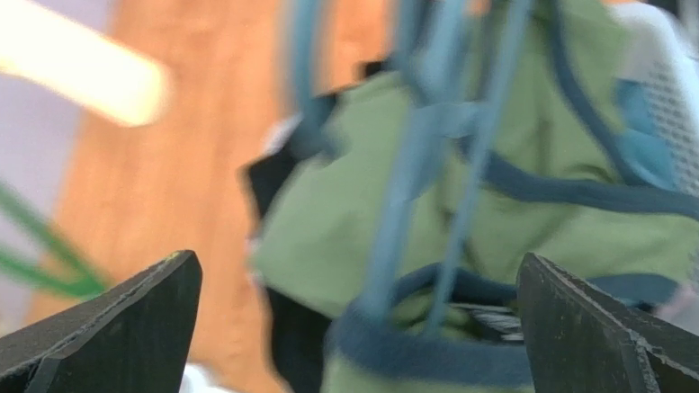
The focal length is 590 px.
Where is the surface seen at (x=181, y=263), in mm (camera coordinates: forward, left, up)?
(136, 39, -15)

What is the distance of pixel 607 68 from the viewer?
0.392 meters

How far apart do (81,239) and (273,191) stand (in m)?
0.407

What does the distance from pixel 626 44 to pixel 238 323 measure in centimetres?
44.8

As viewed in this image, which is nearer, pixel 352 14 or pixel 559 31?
pixel 559 31

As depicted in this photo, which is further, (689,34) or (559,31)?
(689,34)

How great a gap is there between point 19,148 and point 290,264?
0.554m

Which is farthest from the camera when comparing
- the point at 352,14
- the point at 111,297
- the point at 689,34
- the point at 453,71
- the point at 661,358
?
the point at 352,14

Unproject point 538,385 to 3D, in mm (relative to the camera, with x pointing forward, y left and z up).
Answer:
(131, -43, -43)

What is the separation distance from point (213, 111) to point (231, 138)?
0.169 feet

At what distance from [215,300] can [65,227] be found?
0.272 m

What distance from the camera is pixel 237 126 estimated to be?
2.296ft

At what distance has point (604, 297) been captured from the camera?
112mm

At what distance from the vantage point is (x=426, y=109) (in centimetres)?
18.0

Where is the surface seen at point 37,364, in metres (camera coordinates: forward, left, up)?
(0.080, 0.042, -0.023)

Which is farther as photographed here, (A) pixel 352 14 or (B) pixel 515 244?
(A) pixel 352 14

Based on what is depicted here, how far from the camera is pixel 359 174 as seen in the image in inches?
14.15

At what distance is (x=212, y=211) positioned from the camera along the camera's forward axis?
0.676 meters

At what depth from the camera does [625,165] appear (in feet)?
1.232

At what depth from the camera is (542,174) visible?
0.358 m

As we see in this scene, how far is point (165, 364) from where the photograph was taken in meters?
0.124

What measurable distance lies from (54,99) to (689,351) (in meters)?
0.848

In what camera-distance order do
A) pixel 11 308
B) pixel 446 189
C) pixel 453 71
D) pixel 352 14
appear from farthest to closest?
pixel 11 308, pixel 352 14, pixel 446 189, pixel 453 71
